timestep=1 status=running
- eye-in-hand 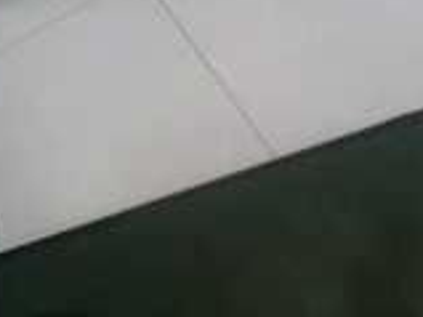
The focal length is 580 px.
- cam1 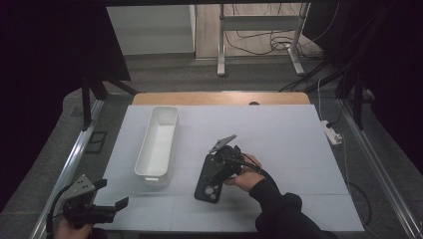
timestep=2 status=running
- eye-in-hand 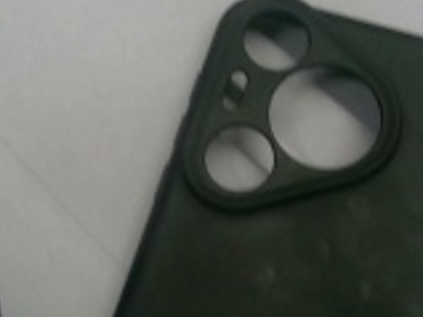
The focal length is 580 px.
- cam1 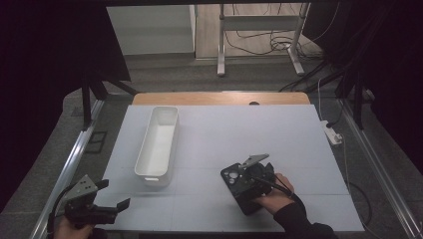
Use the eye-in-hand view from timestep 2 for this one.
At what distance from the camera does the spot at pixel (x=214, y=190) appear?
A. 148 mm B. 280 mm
A. 148 mm

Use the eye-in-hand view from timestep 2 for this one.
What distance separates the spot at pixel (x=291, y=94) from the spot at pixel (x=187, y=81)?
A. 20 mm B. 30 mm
B. 30 mm

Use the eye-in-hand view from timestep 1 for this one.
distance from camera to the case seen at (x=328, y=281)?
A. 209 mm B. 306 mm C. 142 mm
C. 142 mm

